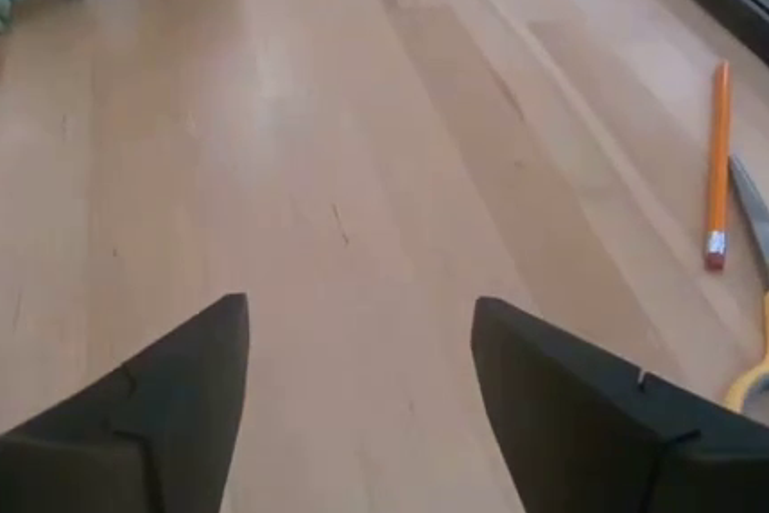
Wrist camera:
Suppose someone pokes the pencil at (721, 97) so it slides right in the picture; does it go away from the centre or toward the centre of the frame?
away from the centre
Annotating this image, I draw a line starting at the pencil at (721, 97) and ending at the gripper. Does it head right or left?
left
